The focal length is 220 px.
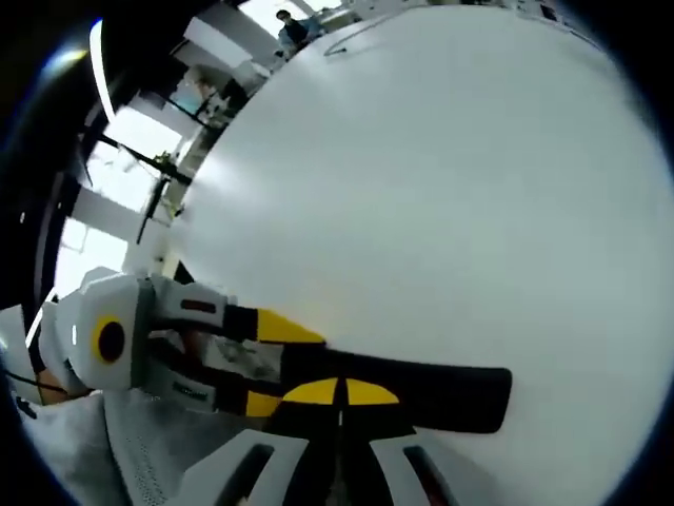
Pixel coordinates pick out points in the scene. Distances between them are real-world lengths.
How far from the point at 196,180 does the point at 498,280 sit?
78.4cm

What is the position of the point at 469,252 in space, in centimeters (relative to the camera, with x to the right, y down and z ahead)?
(7.9, -1.2, 12.0)

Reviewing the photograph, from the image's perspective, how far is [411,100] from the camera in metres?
0.181

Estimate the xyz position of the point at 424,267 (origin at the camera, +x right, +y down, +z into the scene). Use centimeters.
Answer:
(5.4, -0.3, 13.4)

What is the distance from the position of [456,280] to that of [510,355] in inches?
2.22

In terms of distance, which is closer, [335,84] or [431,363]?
[431,363]

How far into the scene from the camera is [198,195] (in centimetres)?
47.7

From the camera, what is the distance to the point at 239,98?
5.614 feet

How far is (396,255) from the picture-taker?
147 millimetres

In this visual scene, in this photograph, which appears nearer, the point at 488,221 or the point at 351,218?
the point at 488,221

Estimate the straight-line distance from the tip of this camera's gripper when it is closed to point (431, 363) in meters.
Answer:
0.044

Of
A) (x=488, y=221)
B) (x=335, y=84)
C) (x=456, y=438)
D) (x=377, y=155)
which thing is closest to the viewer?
(x=456, y=438)

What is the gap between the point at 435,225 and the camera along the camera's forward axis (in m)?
0.137

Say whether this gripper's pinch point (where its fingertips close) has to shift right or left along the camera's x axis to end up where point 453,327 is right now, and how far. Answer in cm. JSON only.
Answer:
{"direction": "right", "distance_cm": 5.4}

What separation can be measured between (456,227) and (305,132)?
0.815ft

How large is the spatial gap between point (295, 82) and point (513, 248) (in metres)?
0.603

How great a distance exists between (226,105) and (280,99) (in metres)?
1.920

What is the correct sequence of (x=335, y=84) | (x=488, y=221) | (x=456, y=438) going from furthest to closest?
(x=335, y=84) → (x=488, y=221) → (x=456, y=438)

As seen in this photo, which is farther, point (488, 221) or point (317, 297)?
point (317, 297)

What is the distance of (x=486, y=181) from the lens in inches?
4.83

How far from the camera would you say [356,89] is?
0.799 feet

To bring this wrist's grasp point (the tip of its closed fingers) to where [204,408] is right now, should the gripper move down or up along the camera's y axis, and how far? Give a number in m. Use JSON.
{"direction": "down", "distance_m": 0.037}

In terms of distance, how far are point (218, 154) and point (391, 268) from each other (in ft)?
2.103

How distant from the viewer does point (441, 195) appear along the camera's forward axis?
139 mm

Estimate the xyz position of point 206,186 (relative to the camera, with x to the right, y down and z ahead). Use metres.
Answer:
(-0.333, -0.217, 0.458)

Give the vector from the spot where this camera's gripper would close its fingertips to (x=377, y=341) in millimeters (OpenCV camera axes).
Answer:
(13, -12, 9)

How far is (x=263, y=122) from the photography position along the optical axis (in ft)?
1.276
